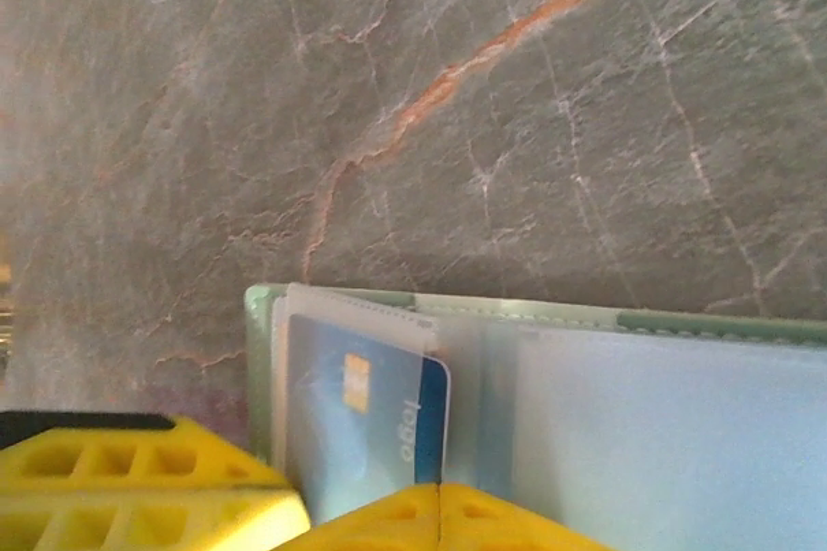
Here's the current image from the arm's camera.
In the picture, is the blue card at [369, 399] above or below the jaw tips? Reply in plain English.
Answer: The blue card at [369, 399] appears above the jaw tips in the picture.
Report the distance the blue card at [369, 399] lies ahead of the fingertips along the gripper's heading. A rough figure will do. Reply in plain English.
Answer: Looking down the gripper's axis, the fingertips are behind the blue card at [369, 399] by 0.02 m.
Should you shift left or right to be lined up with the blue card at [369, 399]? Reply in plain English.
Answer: Relative to the end effector, the blue card at [369, 399] falls on the left.
